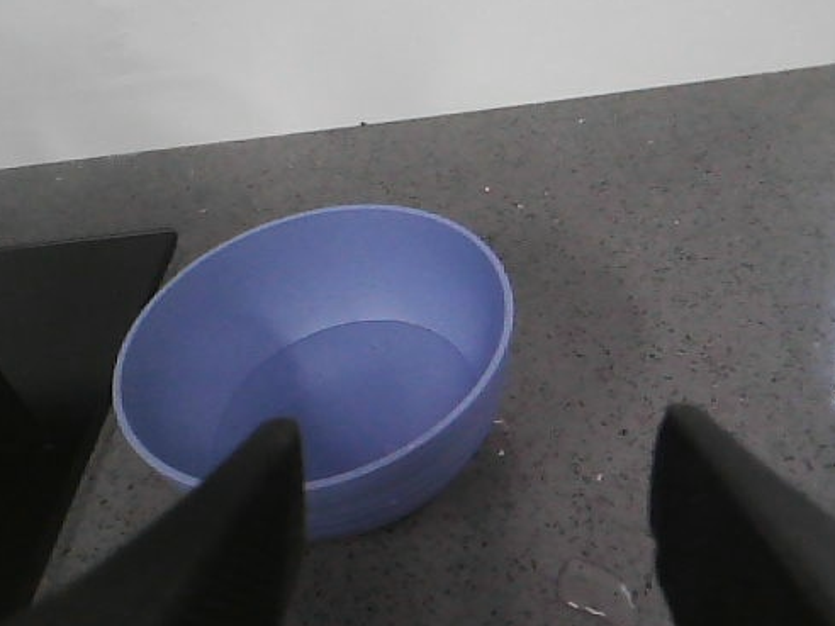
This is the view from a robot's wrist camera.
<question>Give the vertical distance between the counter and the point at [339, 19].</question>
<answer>approx. 7.3 cm</answer>
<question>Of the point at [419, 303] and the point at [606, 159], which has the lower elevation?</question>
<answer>the point at [606, 159]</answer>
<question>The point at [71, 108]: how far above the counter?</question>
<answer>approx. 3.7 cm</answer>
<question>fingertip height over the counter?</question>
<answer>approx. 18.6 cm</answer>
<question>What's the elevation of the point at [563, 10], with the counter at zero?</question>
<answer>approx. 5.8 cm</answer>
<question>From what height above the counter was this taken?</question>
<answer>approx. 28.4 cm</answer>
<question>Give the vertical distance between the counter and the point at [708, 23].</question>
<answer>approx. 3.5 cm</answer>
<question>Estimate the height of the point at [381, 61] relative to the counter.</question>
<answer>approx. 4.0 cm</answer>
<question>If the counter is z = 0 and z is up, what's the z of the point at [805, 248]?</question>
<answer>approx. 0.0 cm</answer>
